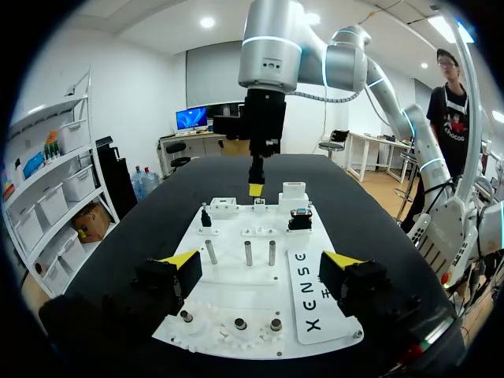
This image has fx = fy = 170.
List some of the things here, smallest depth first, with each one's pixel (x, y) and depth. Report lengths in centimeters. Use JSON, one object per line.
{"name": "white assembly board", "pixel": [259, 294], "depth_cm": 17.1}
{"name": "metal peg", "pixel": [247, 245], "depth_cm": 19.3}
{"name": "metal peg", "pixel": [209, 245], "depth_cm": 19.6}
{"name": "black stool", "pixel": [173, 148], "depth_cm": 201.1}
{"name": "white desk", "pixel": [368, 139], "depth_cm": 201.9}
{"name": "computer monitor", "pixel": [187, 119], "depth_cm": 257.4}

